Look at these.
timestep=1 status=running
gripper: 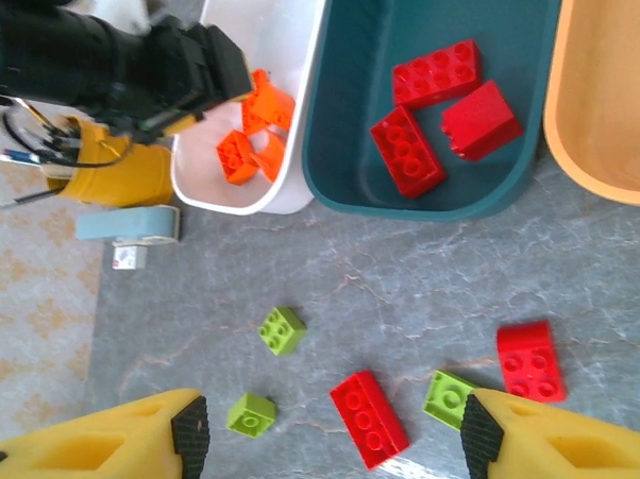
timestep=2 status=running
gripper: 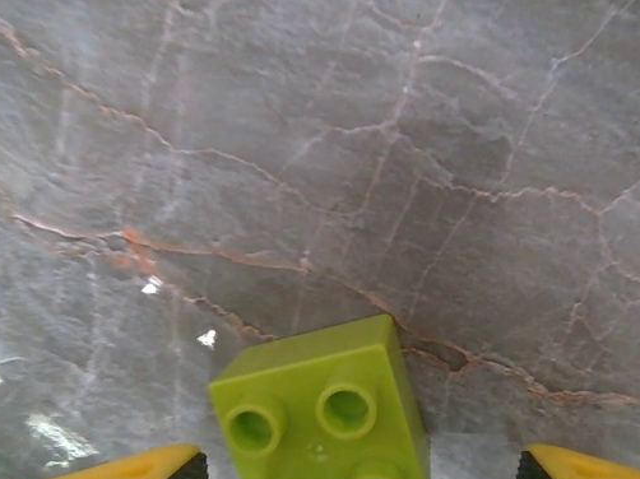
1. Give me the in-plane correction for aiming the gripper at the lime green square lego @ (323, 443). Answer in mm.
6 to the left; 12 up
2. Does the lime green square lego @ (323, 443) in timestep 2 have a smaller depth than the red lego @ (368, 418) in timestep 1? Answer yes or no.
yes
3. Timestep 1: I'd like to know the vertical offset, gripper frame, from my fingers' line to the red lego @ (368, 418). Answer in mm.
175 down
